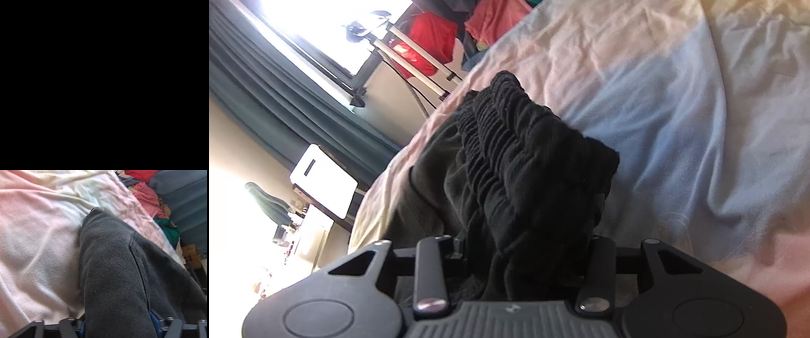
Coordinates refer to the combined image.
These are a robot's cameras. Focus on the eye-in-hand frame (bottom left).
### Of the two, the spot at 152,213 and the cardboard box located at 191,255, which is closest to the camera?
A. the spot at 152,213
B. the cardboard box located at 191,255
A

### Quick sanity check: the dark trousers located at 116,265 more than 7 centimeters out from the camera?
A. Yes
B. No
A

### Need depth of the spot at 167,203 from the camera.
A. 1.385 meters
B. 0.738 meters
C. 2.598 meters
A

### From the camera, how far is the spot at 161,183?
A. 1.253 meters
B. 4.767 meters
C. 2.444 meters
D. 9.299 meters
A

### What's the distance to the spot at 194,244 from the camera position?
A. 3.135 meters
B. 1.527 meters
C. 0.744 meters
B

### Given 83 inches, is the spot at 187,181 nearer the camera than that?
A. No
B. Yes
B

